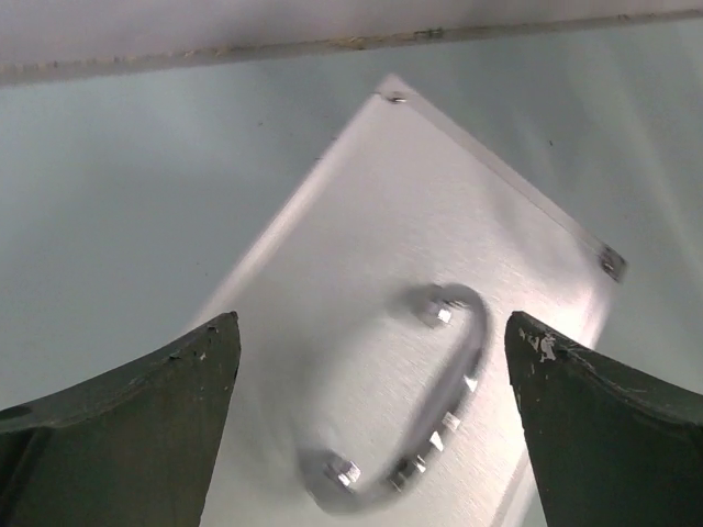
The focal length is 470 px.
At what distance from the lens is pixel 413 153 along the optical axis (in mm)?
220

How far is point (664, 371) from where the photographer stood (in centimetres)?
43.2

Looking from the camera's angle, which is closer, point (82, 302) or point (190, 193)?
point (82, 302)

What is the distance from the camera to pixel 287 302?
0.621ft

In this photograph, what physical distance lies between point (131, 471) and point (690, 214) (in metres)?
0.580

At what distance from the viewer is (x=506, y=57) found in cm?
46.8

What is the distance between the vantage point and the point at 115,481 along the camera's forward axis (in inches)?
3.17

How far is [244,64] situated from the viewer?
1.266ft

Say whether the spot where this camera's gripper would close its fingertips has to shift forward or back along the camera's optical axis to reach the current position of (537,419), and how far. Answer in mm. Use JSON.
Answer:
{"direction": "back", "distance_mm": 33}

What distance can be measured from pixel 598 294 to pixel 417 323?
103 millimetres

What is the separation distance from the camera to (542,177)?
444mm

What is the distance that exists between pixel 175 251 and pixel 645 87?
52.8cm

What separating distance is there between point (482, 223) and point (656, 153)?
0.399 m

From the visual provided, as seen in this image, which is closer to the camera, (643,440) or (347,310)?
(643,440)

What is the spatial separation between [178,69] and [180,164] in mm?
79

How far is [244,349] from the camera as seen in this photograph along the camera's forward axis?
18.1cm

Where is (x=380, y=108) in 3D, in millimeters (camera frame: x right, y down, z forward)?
(14, -73, 222)

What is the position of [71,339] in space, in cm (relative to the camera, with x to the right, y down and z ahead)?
(-17.6, 4.8, 30.5)

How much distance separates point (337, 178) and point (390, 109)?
46 mm

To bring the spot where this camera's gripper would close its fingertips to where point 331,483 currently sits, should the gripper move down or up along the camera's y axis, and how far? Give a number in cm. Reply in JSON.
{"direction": "down", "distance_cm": 6.4}

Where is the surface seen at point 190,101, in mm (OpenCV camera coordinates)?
(-122, -123, 365)

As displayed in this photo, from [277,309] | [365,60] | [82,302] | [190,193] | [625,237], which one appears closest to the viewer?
[277,309]

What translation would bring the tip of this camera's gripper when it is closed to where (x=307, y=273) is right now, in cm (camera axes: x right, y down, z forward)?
(-2.4, -1.5, 4.5)

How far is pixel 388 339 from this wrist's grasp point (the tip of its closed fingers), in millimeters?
50

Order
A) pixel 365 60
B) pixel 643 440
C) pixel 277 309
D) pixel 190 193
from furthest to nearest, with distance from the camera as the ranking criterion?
pixel 365 60 → pixel 190 193 → pixel 277 309 → pixel 643 440

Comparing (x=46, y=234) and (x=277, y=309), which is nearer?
(x=277, y=309)

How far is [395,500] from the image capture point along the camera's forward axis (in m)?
0.186
